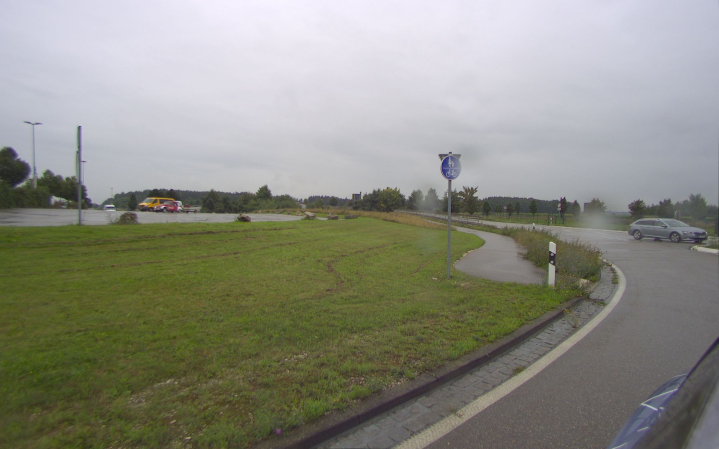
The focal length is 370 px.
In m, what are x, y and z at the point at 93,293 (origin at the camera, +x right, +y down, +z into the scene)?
(-3.98, 1.07, 5.67)

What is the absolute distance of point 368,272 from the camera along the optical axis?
9257 millimetres

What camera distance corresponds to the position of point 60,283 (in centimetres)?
598

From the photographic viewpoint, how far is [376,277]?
8831 millimetres

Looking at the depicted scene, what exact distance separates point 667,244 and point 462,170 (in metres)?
19.1

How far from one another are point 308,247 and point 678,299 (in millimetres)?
9023

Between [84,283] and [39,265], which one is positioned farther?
[39,265]

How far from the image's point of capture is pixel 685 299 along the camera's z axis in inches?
288

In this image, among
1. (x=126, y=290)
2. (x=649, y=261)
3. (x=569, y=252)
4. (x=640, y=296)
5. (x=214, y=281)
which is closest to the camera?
(x=126, y=290)

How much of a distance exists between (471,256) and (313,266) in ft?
22.3

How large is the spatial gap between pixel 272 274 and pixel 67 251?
14.6 feet

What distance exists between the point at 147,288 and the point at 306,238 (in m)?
7.64

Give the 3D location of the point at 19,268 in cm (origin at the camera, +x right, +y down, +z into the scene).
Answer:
(-606, 84, 671)

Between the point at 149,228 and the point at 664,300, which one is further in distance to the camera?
the point at 149,228

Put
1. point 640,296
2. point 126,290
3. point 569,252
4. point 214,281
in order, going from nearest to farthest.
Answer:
point 126,290 → point 214,281 → point 640,296 → point 569,252

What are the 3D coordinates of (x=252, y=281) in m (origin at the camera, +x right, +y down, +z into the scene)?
(-1.95, 1.12, 7.14)

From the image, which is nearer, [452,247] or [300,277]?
[300,277]

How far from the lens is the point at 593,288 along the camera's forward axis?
8348 millimetres

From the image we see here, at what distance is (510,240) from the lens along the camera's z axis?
23.0 metres

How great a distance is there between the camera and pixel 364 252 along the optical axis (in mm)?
12167

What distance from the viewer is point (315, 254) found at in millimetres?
10685

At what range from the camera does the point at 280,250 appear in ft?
35.2

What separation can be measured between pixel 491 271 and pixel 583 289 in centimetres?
282
